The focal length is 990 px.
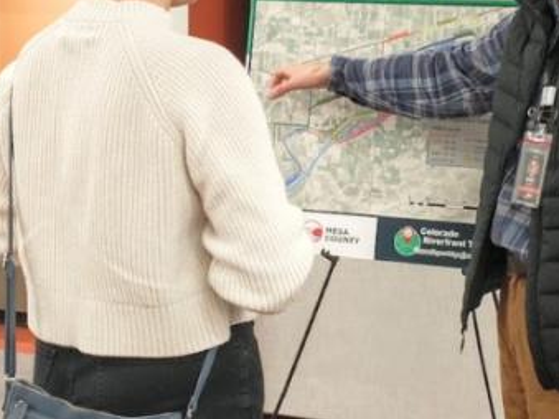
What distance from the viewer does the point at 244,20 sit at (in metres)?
3.47

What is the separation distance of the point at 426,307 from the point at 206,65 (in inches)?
89.2

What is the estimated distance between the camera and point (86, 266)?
1332 mm

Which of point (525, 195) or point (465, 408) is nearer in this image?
point (525, 195)

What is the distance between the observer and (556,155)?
156cm

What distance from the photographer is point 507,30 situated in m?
2.03

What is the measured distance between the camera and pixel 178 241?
4.31ft

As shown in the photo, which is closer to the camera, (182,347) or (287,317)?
(182,347)

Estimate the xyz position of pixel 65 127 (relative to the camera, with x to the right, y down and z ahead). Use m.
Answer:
(-0.27, -0.11, 1.32)

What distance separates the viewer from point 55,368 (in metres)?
1.42

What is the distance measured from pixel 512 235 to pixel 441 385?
5.98 ft

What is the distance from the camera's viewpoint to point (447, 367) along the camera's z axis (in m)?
3.38

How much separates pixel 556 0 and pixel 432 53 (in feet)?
1.71

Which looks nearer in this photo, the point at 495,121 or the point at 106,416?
the point at 106,416

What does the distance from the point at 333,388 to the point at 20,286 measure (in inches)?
75.3

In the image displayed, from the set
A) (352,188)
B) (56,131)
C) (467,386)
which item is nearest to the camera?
(56,131)

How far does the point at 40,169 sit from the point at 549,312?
2.59ft

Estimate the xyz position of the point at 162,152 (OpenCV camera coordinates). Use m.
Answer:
(-0.14, -0.07, 1.27)

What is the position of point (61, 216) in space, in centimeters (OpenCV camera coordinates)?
(-28, 1, 134)

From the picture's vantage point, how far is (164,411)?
1371 millimetres

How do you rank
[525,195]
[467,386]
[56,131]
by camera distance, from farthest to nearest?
[467,386] → [525,195] → [56,131]

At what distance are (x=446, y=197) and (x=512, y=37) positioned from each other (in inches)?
25.7

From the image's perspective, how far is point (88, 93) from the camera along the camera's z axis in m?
1.30
